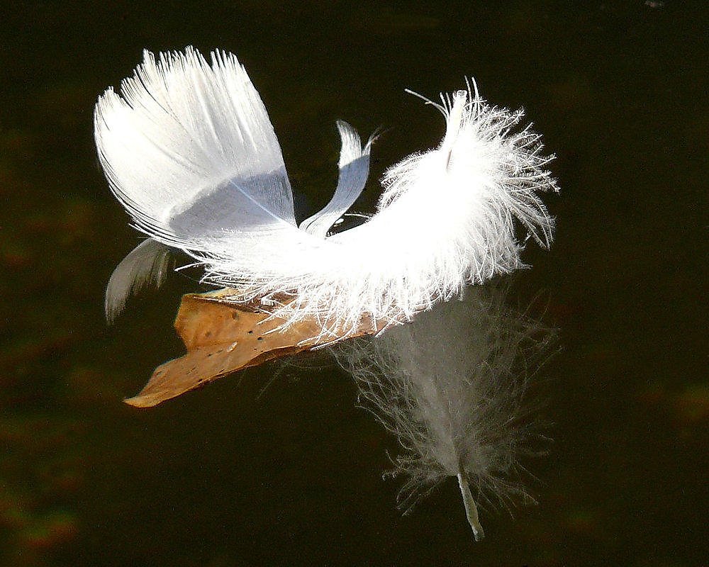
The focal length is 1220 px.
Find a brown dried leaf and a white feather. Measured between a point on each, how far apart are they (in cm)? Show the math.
Brown dried leaf: at (225, 345), depth ≈ 16.3 cm
White feather: at (247, 197), depth ≈ 18.3 cm
Difference in the image plane ≈ 2.1 cm
Depth difference = 18.3 - 16.3 = 2.0 cm
Straight-line distance = sqrt(difference in the image plane^2 + depth difference^2) = sqrt(2.1^2 + 2.0^2) = 2.9 cm
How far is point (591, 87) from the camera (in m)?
0.208
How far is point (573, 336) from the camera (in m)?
0.169
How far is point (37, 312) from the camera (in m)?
0.173
